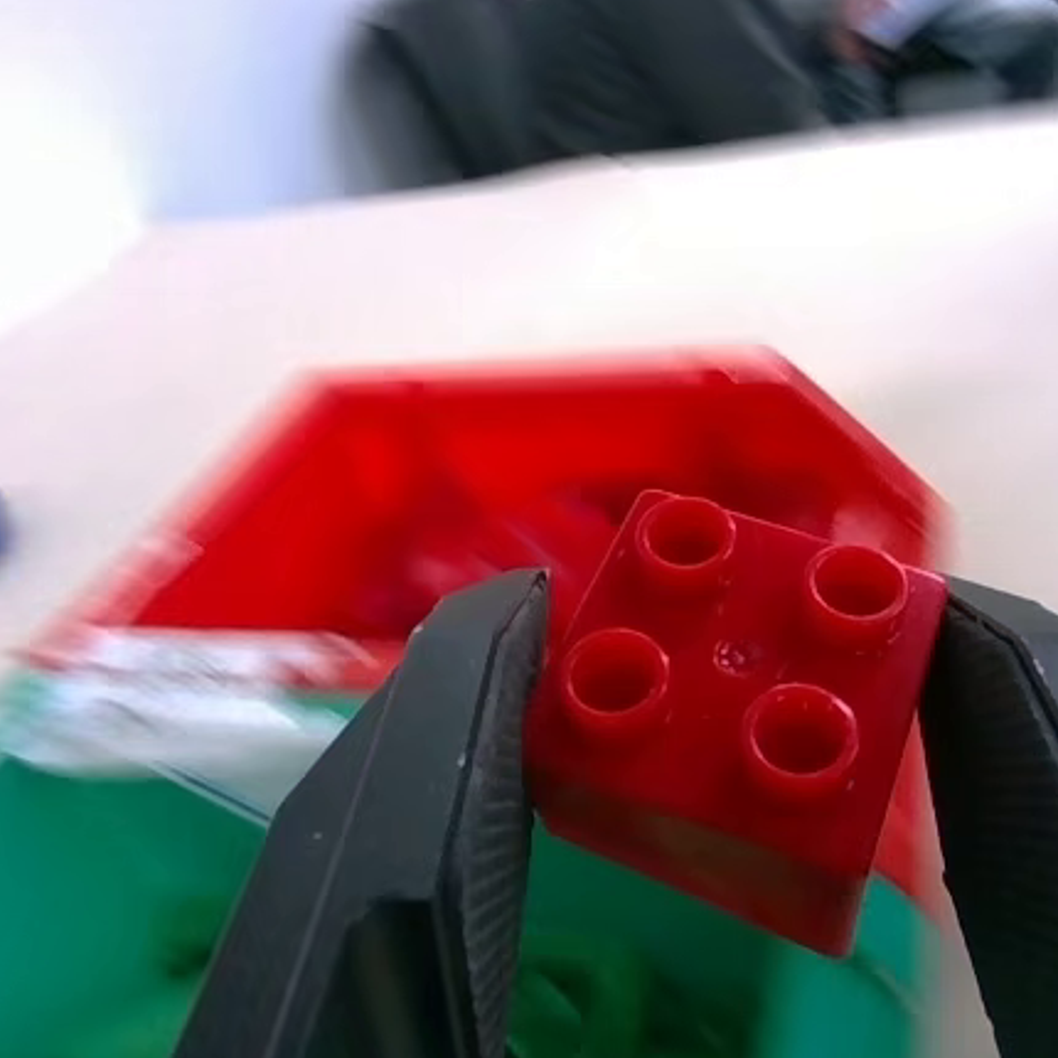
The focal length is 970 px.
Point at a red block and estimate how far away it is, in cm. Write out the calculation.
Location: (722, 714)
Endpoints: (673, 885), (780, 527)
Size in the image = √((780 − 673)² + (885 − 527)²) = 374 px
Physical size ≈ 3.6 cm
Distance = focal length × physical size / size in the image = 970 × 3.6 / 374 = 9.3 cm
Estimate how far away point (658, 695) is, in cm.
8.3
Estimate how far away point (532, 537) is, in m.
0.275
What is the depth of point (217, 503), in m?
0.255
